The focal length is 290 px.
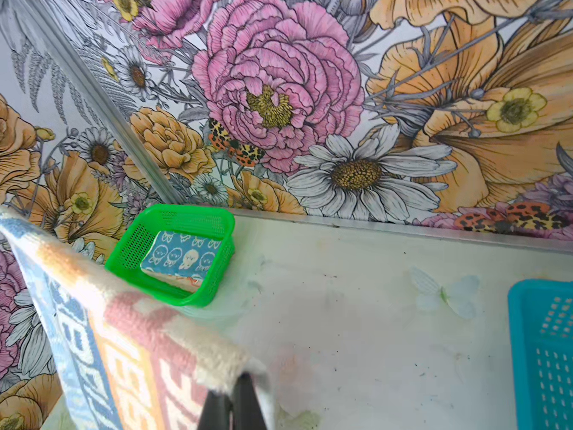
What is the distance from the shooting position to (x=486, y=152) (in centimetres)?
53.5

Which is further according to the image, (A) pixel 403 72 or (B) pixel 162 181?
(B) pixel 162 181

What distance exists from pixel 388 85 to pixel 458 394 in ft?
1.50

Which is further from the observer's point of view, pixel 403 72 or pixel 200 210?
pixel 200 210

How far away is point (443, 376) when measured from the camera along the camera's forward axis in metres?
0.51

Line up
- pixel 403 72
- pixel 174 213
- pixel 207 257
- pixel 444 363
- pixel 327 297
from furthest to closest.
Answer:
1. pixel 174 213
2. pixel 207 257
3. pixel 327 297
4. pixel 444 363
5. pixel 403 72

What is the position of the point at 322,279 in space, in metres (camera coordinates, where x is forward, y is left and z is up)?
(0.662, -0.073, -0.135)

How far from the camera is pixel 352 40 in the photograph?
464 millimetres

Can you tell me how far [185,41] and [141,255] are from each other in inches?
23.18

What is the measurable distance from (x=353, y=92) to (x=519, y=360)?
0.41m

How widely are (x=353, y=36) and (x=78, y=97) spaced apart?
0.68 metres

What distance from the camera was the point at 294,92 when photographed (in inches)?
21.80

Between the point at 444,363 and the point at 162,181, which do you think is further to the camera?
the point at 162,181

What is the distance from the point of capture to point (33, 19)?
0.56 meters

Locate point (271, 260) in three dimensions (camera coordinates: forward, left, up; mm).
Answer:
(724, 43, -110)

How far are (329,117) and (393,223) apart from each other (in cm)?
29.5

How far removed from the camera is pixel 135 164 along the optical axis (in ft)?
2.77

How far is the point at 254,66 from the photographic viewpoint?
1.764 ft

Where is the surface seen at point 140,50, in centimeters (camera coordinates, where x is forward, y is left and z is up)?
(58.2, 32.1, 33.8)

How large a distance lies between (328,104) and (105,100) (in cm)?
60.6

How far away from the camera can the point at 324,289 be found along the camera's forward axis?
645 mm

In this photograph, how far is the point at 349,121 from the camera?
0.56m

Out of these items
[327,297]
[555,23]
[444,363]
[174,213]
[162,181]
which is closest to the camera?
[555,23]
